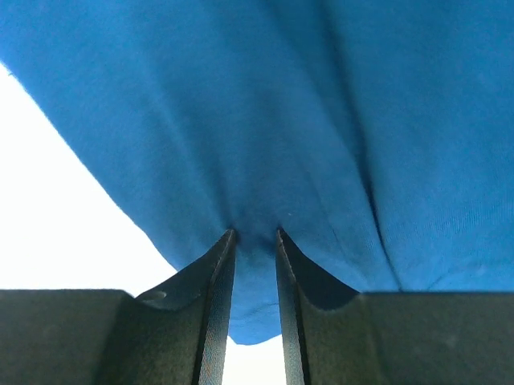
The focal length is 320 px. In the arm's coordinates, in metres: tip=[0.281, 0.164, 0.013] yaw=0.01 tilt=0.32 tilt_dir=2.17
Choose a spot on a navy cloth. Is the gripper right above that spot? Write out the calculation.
Navy cloth: pixel (347, 123)
Where the gripper would land: (256, 230)
Offset right in the picture ≈ 0.035 m
Offset up in the picture ≈ 0.057 m
Picture right, in the arm's axes = (cos(yaw), sin(yaw)) = (cos(0.01), sin(0.01)) = (1.000, 0.010)
Picture up, in the arm's axes = (-sin(yaw), cos(yaw)) = (-0.010, 1.000)
Move = offset right * picture right + offset up * picture up = 0.035 * (1.000, 0.010) + 0.057 * (-0.010, 1.000) = (0.034, 0.057) m
Goal = tip + move = (0.281, 0.164) + (0.034, 0.057) = (0.315, 0.221) m
Length of the move = sqrt(0.034^2 + 0.057^2) = 0.066 m
Lined up (within 0.02 m)? 0.066 >= 0.02, so no
